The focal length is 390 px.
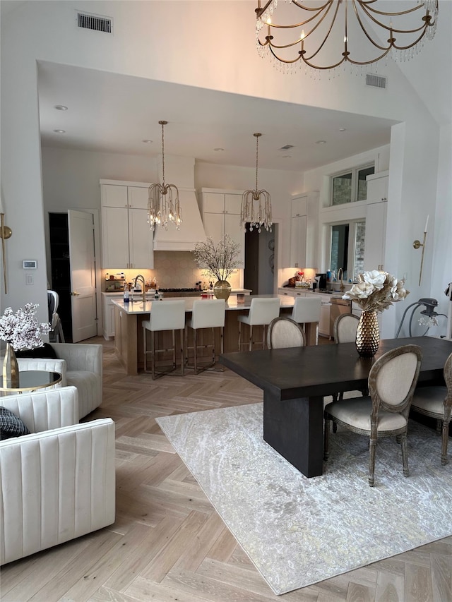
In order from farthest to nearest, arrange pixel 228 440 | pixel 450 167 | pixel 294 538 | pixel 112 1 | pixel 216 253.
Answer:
pixel 216 253 → pixel 450 167 → pixel 112 1 → pixel 228 440 → pixel 294 538

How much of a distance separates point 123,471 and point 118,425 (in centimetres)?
80

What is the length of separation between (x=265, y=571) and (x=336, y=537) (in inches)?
18.0

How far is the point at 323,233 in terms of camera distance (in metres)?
8.02

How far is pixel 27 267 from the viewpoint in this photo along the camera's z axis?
3.89 metres

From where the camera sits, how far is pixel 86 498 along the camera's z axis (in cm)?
202

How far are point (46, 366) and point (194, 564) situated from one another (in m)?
1.94

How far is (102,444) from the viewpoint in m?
2.04

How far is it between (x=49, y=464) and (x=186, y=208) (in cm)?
619

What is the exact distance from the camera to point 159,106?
192 inches

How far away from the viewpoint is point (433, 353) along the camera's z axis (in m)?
3.20

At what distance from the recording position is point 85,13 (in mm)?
3838

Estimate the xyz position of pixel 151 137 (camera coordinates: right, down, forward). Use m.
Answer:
(-1.18, -2.58, 6.23)

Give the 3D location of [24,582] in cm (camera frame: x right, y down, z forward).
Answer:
(-92, 128, 179)

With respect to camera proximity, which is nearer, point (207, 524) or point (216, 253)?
point (207, 524)

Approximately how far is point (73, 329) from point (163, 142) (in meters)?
3.43

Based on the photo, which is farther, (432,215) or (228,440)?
(432,215)

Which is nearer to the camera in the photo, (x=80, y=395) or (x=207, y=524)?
(x=207, y=524)

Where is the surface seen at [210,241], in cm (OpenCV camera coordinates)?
(-29, -116, 764)

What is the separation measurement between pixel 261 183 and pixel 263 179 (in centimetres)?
10

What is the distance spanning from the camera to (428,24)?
2.56 m

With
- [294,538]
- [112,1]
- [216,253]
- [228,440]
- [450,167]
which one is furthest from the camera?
[216,253]

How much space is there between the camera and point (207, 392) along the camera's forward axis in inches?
173
